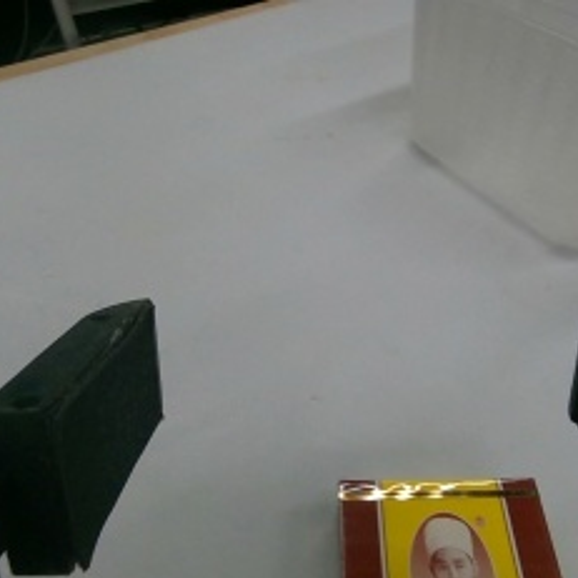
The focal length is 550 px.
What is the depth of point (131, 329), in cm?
8.5
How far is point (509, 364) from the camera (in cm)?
21.7
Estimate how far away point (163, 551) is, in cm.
17.2
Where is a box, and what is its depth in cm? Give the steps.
Pixel: (446, 541)
Edges: (342, 542), (549, 539)
Span in the image = sqrt((549 - 342)^2 + (542 - 539)^2) = 207 px
Real span: about 5.7 cm
Depth = focal length * real span / span in the image = 550 * 5.7 / 207 = 15.1 cm
